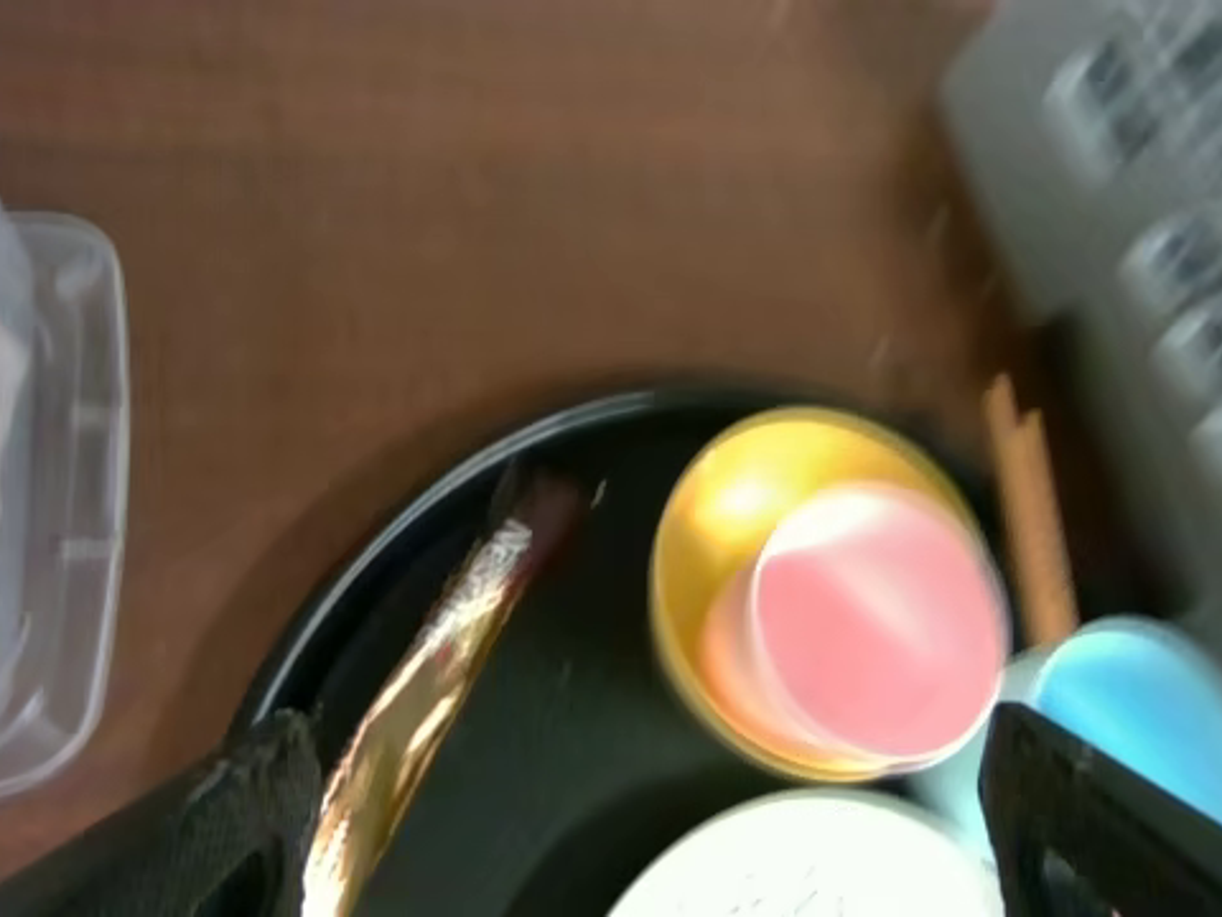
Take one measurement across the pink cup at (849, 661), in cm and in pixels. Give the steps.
True span ≈ 8.7 cm
Endpoints: (778, 747), (963, 527)
Span in the image = √((963 − 778)² + (747 − 527)²) = 287 px
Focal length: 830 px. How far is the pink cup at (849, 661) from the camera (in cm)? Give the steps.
Depth = focal length × true span ÷ span in the image = 830 × 8.7 ÷ 287 = 25.2 cm
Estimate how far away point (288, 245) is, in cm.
32.9
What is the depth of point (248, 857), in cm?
7.9
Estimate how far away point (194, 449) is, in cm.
28.9
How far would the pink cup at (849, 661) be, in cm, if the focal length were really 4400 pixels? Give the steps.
Depth = focal length × true span ÷ span in the image = 4400 × 8.7 ÷ 287 = 133.4 cm
